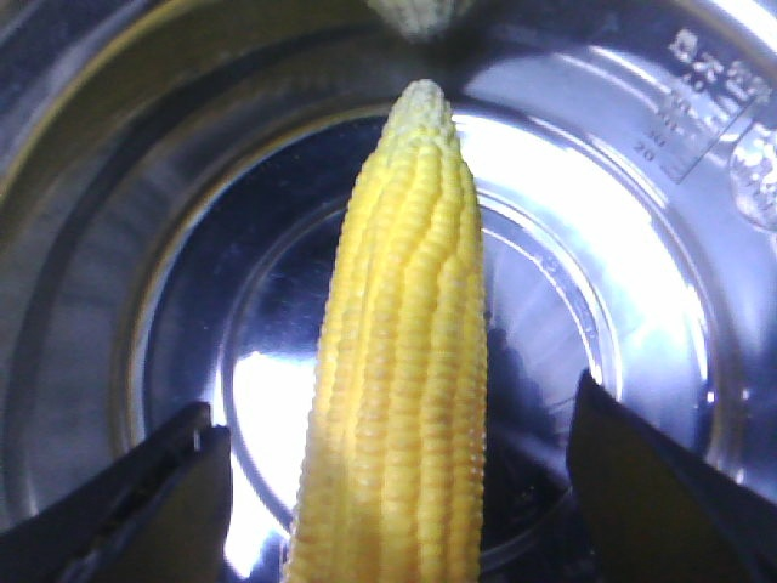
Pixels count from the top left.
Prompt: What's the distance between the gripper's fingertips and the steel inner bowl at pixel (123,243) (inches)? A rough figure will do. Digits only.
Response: 4

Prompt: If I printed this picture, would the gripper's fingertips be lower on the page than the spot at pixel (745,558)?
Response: no

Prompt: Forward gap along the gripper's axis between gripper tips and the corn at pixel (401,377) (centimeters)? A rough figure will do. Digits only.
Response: 4

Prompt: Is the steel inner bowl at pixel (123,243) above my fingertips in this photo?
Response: yes

